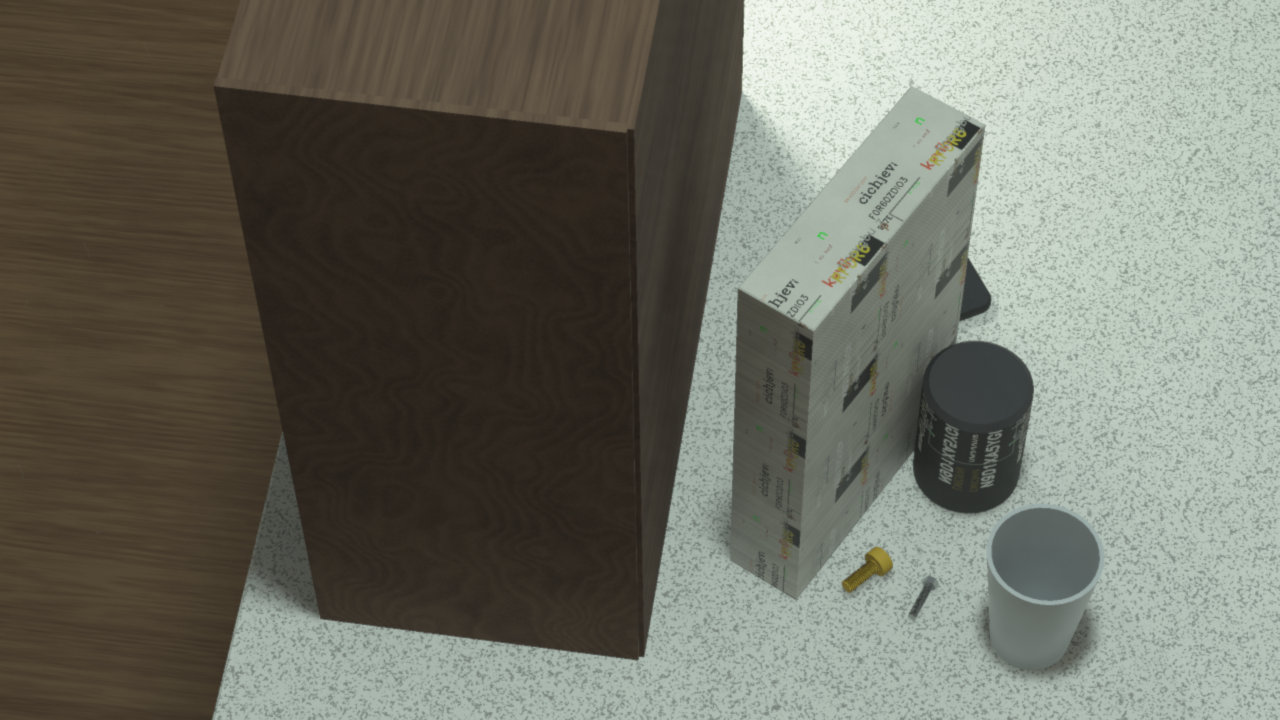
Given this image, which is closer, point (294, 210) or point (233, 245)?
point (294, 210)

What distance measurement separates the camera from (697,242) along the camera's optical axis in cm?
201.4

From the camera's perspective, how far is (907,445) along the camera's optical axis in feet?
6.743

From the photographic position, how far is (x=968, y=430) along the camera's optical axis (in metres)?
1.960

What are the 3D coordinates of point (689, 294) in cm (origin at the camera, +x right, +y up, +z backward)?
(3.3, 4.4, -200.0)

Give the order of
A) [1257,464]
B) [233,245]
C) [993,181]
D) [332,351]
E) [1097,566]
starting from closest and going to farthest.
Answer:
[332,351]
[1097,566]
[1257,464]
[993,181]
[233,245]

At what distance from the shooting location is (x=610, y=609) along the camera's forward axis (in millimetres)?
1935

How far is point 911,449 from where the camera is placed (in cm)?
207.0

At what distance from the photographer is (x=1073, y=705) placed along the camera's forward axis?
196.4 centimetres

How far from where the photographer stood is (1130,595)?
2.010 m

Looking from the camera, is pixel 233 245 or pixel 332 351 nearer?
pixel 332 351

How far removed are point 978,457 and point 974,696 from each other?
0.159 m

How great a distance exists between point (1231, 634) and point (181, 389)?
125.1 cm

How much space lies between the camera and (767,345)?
179.4 cm

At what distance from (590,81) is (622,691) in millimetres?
562

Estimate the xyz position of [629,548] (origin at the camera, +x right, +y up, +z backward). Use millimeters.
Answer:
(-7, -118, -1867)

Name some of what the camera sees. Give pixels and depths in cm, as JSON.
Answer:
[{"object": "bolt", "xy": [923, 595], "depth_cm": 200.4}, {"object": "box", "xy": [848, 338], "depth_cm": 181.5}]

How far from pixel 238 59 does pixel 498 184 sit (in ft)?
0.495
